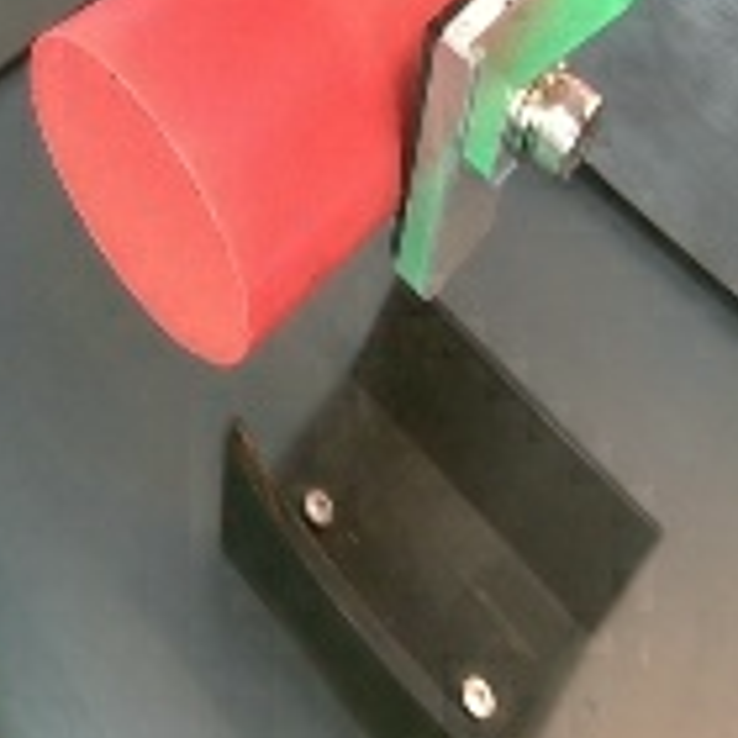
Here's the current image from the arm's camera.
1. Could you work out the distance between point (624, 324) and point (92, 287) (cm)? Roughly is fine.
24 centimetres
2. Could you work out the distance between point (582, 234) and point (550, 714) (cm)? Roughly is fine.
17 centimetres
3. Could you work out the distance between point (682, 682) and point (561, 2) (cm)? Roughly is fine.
26 centimetres
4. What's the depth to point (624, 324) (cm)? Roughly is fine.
39 centimetres
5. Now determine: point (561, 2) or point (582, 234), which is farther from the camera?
point (582, 234)
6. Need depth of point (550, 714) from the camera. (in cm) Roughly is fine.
31 centimetres
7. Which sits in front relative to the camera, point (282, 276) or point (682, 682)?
point (282, 276)
